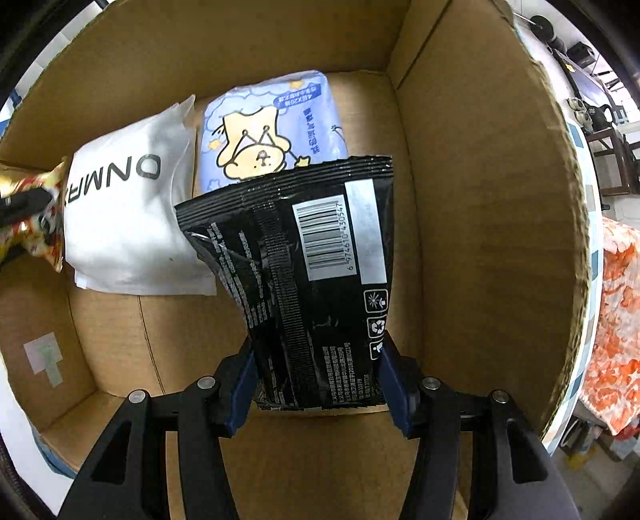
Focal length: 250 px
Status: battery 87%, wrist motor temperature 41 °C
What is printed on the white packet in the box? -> It has dark lettering on it that seems to read 'NAMIND'.
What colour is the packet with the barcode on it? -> The packet with the barcode is black.
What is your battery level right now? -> 87%
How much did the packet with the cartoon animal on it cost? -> I can't tell what it cost, as no price is visible to me in the photo.
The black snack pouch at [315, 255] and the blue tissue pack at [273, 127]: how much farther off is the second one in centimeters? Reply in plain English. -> The blue tissue pack at [273, 127] is 3 cm farther back.
